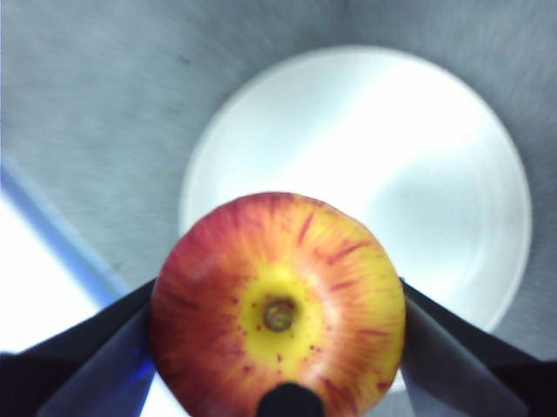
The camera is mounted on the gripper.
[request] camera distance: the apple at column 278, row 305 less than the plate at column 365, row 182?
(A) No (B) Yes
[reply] B
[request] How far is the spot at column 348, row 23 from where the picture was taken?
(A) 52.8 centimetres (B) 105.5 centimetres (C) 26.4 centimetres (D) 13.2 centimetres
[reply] C
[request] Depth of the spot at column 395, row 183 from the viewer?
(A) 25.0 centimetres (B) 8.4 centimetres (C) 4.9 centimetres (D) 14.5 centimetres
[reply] A
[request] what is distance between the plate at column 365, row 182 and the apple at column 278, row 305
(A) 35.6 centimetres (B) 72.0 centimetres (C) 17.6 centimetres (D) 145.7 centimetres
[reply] C
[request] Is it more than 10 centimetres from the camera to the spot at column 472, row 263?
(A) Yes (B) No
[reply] A
